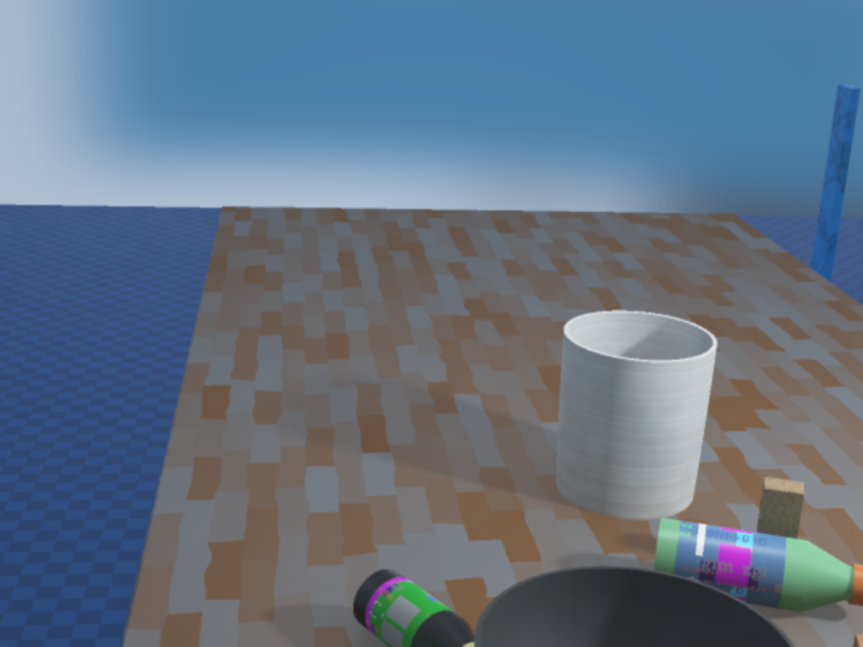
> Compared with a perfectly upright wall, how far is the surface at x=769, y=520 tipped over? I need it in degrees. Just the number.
0
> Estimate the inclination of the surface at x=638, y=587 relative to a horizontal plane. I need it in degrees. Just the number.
81
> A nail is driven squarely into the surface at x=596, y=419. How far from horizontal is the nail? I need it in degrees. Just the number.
2
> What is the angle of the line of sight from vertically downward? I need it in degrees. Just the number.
71
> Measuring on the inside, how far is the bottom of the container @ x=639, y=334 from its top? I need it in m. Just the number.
0.14
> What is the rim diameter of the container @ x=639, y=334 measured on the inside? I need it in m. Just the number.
0.13
